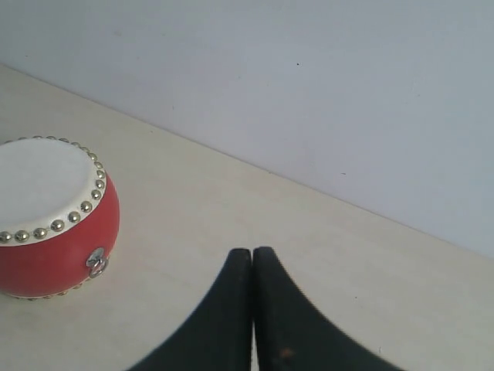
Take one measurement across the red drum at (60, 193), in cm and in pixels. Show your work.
True size ≈ 14.5 cm
Edges: (60, 138), (60, 294)
Apparent size = 294 − 138 = 156 px
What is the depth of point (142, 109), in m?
0.576
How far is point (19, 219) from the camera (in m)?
0.298
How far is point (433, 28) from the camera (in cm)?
35.3
